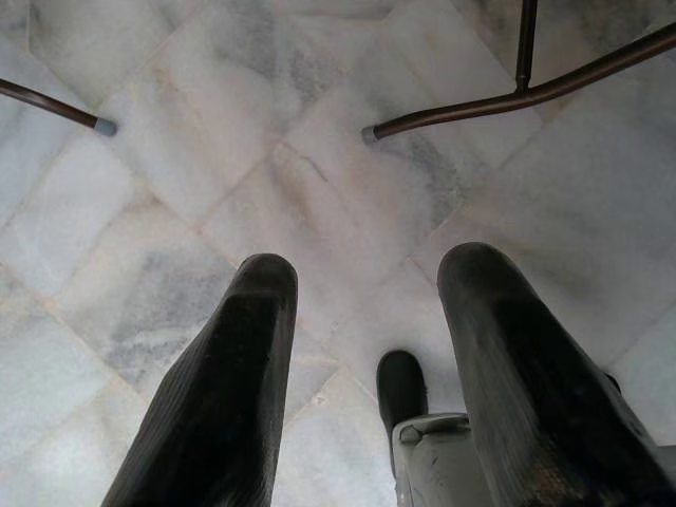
Query: Could you estimate how far the spot at 243,71 is from the camera? I need it in cm. Just the number.
Result: 71.4
Query: Compute the depth of the spot at 379,173 in camera coordinates. I need it in cm. Just the number.
Result: 68.4
Query: What distance is the spot at 369,93 from the camera at? I need it in cm. Just the number.
Result: 69.7
Query: Can you tell how far the spot at 48,426 is from the camera? I need it in cm. Just the number.
Result: 67.8
Query: Tell me the distance from the camera to the spot at 246,241. I need it in cm. Just the number.
Result: 68.5
Query: Quick one: depth of the spot at 468,233? I need it in cm. Just the number.
Result: 66.7
